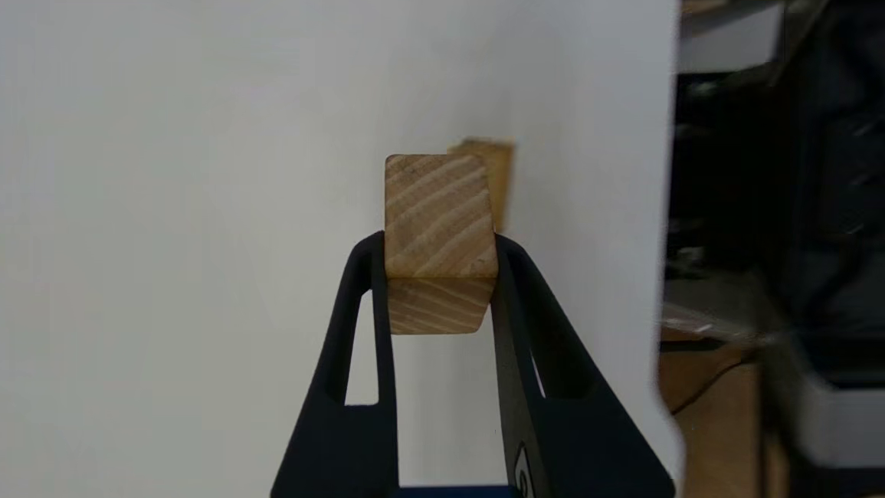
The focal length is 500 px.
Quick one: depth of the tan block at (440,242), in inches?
About 4.5 inches
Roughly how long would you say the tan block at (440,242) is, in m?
About 0.048 meters
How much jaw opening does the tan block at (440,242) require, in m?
About 0.026 meters
